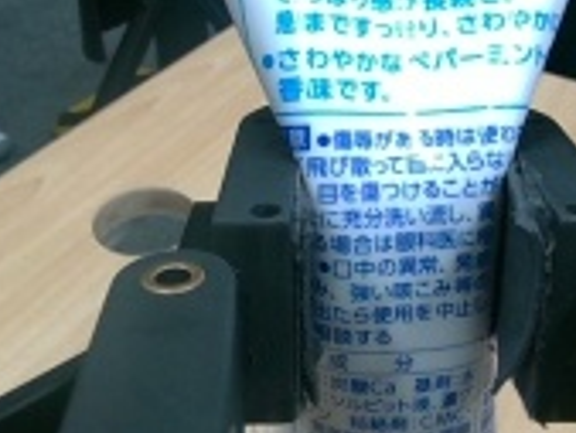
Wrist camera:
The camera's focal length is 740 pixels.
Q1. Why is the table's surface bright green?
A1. It isn't green; it's light wood-coloured.

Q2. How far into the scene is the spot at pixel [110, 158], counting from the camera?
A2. It's about 0.405 m away.

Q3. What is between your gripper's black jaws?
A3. A white tube with Japanese text.

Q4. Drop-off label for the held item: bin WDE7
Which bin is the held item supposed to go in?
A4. The held item should go in bin WDE7.

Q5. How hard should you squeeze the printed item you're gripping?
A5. Gently, so its contents don't squirt out.

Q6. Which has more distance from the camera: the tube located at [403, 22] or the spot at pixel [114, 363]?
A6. The farther one is the tube located at [403, 22].

